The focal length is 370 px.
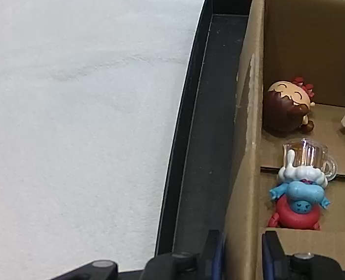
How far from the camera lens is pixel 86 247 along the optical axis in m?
0.230

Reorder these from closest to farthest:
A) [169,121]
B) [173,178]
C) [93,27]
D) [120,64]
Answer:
[173,178] → [169,121] → [120,64] → [93,27]

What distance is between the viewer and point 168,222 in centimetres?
21.5

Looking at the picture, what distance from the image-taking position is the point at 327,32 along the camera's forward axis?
23.1cm

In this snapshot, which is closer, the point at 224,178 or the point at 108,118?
the point at 224,178

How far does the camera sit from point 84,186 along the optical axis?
0.261 meters

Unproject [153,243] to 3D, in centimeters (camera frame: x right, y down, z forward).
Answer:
(-1.4, 6.6, 22.8)

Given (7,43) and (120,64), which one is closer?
(120,64)

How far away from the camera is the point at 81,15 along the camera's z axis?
16.39 inches

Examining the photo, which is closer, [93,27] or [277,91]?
[277,91]

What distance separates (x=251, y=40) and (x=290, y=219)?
0.109 metres

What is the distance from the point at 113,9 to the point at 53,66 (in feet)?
0.367

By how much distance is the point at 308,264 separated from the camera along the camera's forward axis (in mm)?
94

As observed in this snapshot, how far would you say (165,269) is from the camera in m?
0.094

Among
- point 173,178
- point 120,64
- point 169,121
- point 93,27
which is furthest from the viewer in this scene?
point 93,27

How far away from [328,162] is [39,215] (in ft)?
0.675

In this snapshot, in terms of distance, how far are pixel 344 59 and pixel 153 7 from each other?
24.3cm

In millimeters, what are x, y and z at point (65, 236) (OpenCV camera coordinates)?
(-75, 64, 236)

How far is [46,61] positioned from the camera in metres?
0.363

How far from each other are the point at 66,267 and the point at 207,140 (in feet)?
0.449

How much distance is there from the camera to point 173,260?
100 millimetres

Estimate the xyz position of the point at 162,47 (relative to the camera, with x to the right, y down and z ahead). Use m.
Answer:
(-0.012, -0.092, 0.358)
